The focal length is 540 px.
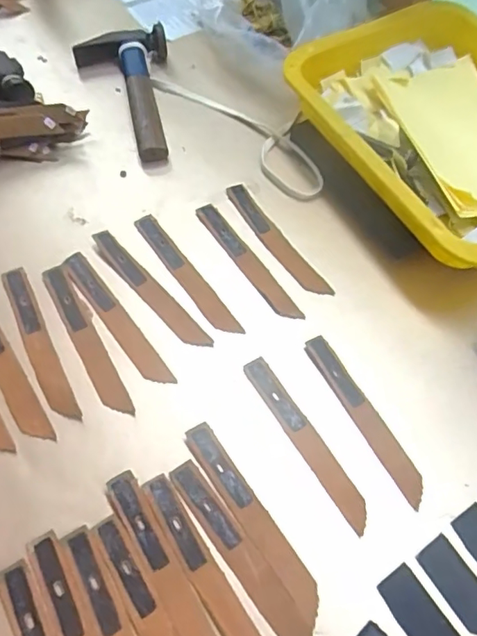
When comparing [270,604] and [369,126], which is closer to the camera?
[270,604]

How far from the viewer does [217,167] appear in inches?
17.92

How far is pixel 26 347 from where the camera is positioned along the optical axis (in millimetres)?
368

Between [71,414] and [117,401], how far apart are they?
0.030 metres

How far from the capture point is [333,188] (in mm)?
448

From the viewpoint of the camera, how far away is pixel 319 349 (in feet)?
1.235

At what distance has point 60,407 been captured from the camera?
0.350 meters

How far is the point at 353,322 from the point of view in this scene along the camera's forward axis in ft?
1.270

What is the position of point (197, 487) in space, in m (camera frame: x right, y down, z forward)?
(-0.024, 0.101, 0.326)

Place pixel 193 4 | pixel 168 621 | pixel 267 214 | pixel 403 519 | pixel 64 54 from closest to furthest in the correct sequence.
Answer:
pixel 168 621
pixel 403 519
pixel 267 214
pixel 64 54
pixel 193 4

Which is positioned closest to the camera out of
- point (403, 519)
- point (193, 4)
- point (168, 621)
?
point (168, 621)

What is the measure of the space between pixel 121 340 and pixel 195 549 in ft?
0.474

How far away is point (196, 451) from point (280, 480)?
0.054 metres

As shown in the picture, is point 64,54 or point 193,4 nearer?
point 64,54

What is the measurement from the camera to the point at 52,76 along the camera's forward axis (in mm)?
512

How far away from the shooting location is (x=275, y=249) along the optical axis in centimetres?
41.9

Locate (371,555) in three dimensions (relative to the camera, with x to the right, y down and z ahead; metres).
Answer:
(0.077, 0.137, 0.311)

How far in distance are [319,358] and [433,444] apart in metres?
0.092

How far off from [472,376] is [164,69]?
40.3cm

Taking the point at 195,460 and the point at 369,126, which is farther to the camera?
the point at 369,126

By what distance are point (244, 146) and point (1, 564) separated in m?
0.355

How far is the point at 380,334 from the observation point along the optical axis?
1.263 feet

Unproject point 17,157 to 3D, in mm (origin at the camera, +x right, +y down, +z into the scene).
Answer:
(-186, -135, 452)
